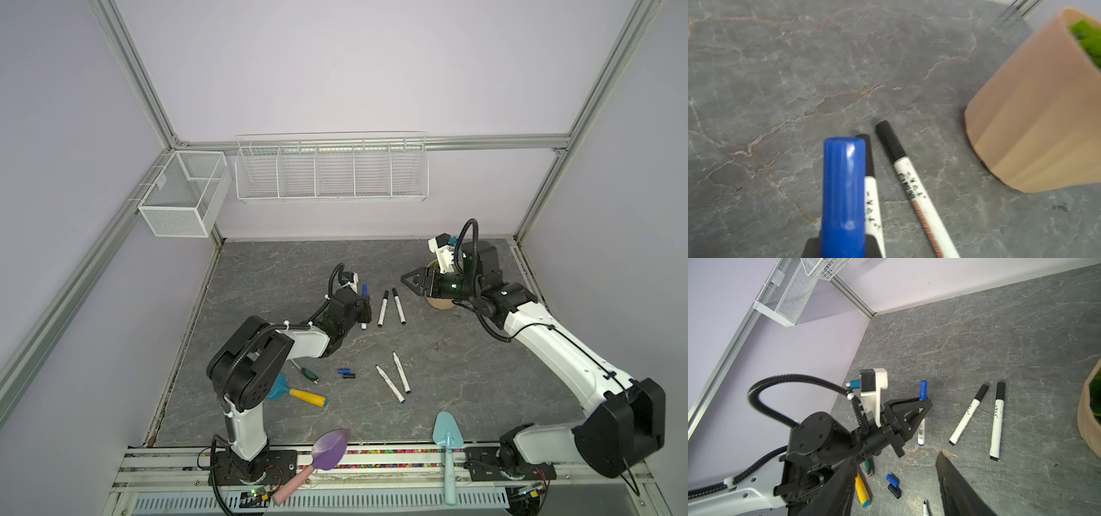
From where the picture was taken, the blue-capped pen at <844, 194> is about 3.0 in away.
Along the camera's viewing axis, pixel <827, 168> is 3.0 in out.
Pixel <753, 48> sits 8.1 in from the camera.
The camera depth at pixel <852, 221> is 3.1 in.
The camera sees pixel <717, 144> at a depth of 6.1 in.
Pixel <1084, 17> appears at a camera distance of 10.7 in.
From the viewpoint of this photo, pixel <1039, 33> is 9.6 in away.
In camera coordinates, pixel <1018, 134> has a depth of 10.0 in.
